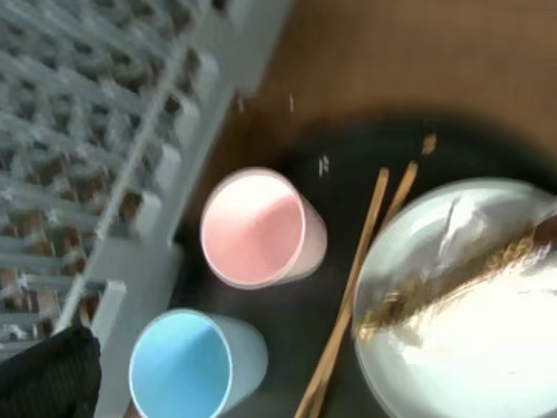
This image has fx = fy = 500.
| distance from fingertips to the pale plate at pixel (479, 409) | 11.6in |
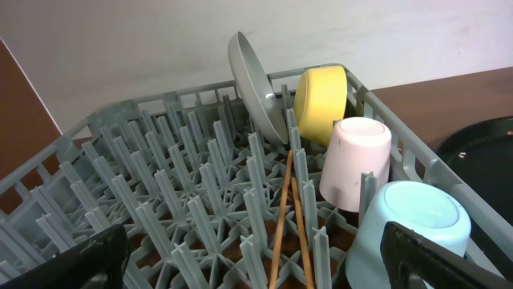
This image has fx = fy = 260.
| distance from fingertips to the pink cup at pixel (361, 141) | 7.4in |
